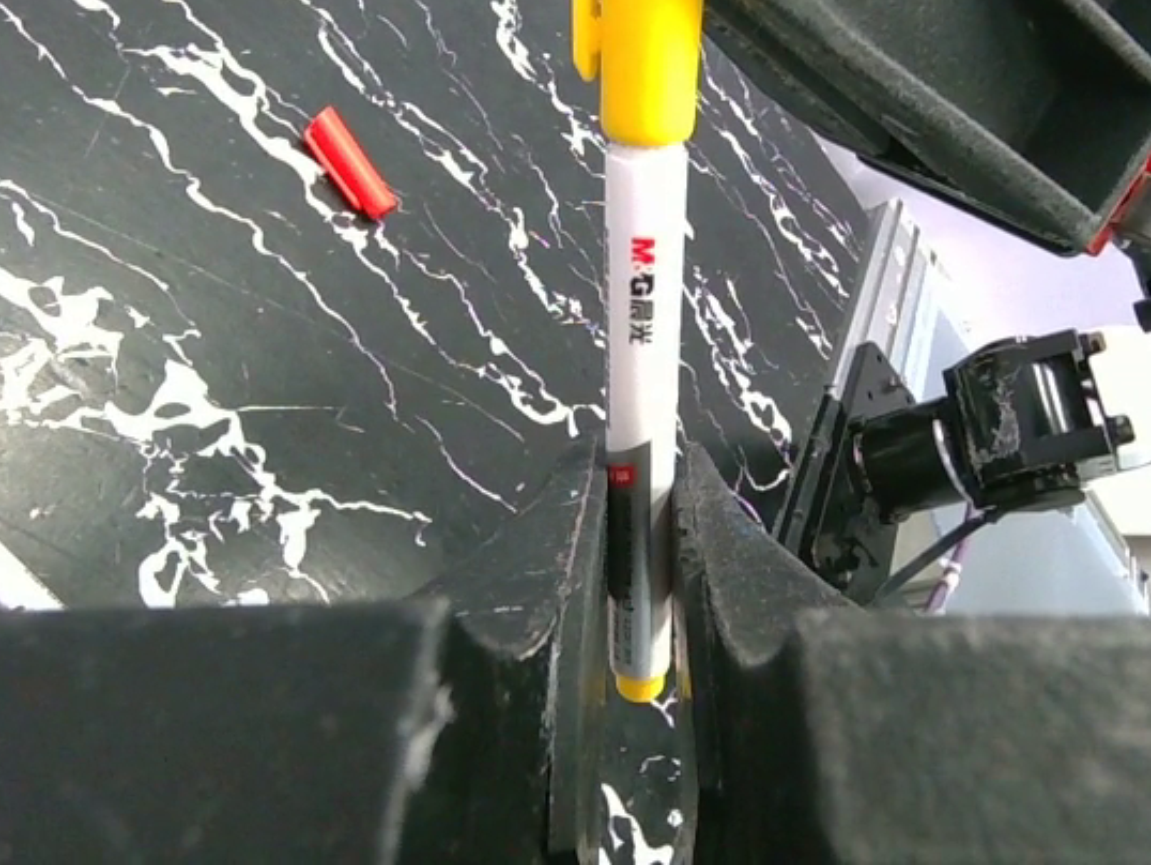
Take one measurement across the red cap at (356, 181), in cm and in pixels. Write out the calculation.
True size ~ 4.2 cm
Edge pixels: (313, 118), (382, 218)
Size in the image = sqrt((382 - 313)**2 + (218 - 118)**2) = 121 px
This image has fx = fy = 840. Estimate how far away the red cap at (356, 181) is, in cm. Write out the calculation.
Depth = focal length * true size / size in the image = 840 * 4.2 / 121 = 29.2 cm
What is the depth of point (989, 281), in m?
0.74
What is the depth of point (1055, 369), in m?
0.42
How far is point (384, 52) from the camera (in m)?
0.35
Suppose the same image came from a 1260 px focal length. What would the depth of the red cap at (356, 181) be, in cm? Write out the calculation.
Depth = focal length * true size / size in the image = 1260 * 4.2 / 121 = 43.7 cm
